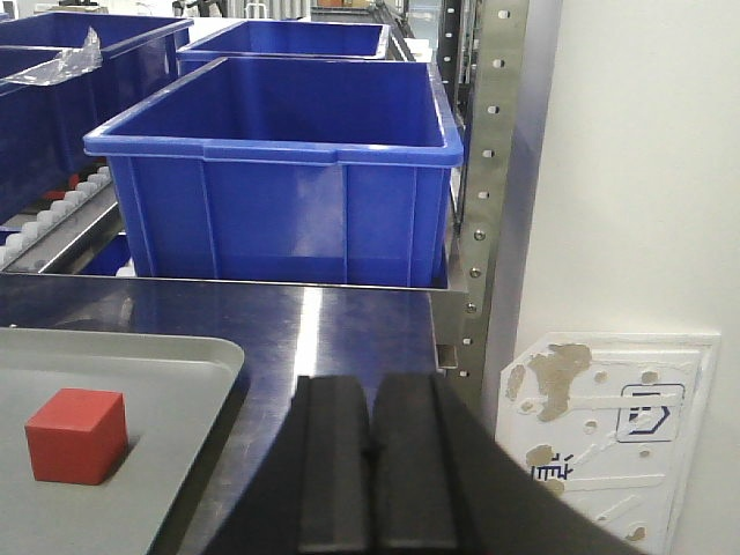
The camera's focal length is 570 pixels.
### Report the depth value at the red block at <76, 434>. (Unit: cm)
Close to 29.1 cm.

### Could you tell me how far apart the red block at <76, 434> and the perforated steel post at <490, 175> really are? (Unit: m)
The distance is about 0.516 m.

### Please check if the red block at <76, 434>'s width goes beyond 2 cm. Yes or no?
yes

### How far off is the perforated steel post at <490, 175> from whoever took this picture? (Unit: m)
About 0.674 m from the camera.

